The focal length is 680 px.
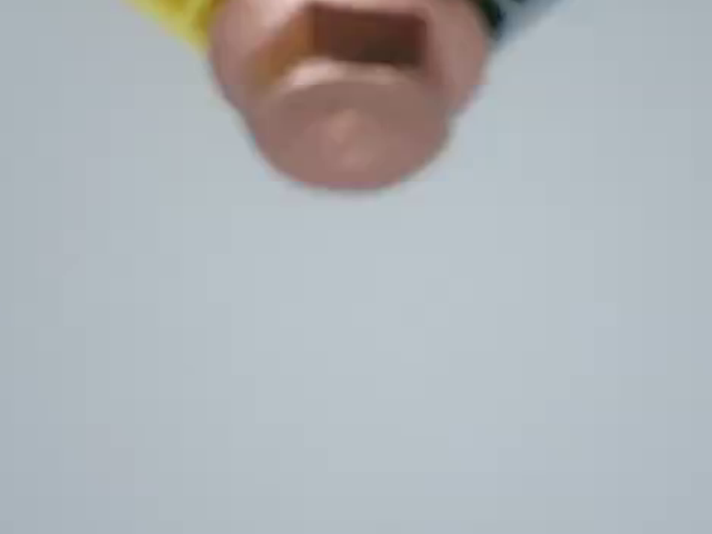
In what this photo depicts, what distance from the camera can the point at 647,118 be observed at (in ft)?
1.46

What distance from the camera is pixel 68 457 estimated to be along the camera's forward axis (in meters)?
0.52

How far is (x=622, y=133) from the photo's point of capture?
0.45 meters

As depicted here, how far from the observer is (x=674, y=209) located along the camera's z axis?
456 millimetres

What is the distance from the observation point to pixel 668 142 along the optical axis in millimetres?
447

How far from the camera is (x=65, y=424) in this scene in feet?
1.70

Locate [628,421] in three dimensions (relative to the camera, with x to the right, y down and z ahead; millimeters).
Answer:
(193, 109, 488)

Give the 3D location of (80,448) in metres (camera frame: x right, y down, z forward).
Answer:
(-0.203, 0.134, 0.521)

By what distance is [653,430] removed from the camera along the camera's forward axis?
0.49 meters

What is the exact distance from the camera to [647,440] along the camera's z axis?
0.49 metres
